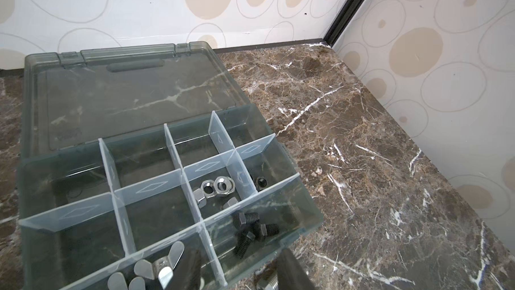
Question: Which way, left or right in the image, would the box lid be shoved if the silver nut located at [200, 192] were pushed straight into it?
a. right
b. left
Answer: b

Question: If air were blown at the box lid from the photo's middle outward, which way would the box lid be pushed, left or right?
a. left
b. right
Answer: a

Question: If a horizontal line sweeps down the photo from its top edge, which would it touch first, the box lid or the silver nut located at [200, 192]?
a. the silver nut
b. the box lid
Answer: b

Question: In OpenGL-style texture coordinates with v = 0 at the bottom of the image, which has the greater v, the box lid or the silver nut located at [200, 192]?
a. the box lid
b. the silver nut
Answer: a

